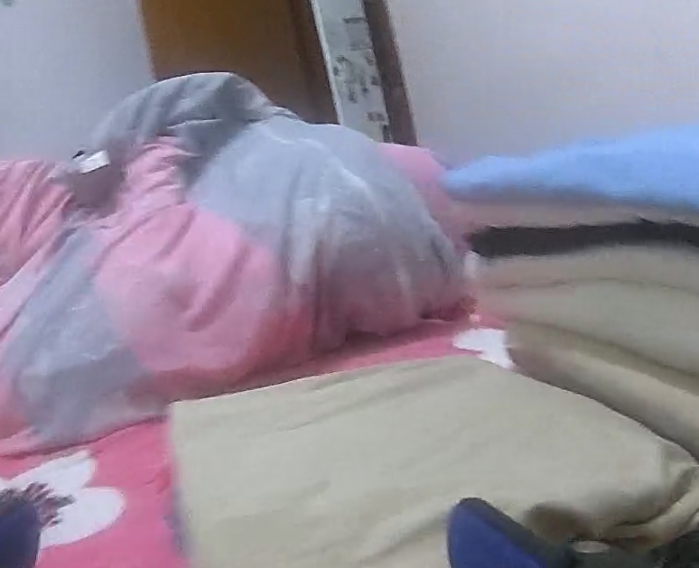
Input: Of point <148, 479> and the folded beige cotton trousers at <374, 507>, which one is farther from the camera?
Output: Point <148, 479>
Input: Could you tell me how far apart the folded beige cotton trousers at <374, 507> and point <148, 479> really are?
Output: 0.38 m
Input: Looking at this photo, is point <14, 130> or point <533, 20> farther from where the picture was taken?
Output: Point <14, 130>
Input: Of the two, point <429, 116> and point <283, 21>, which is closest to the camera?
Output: Point <429, 116>
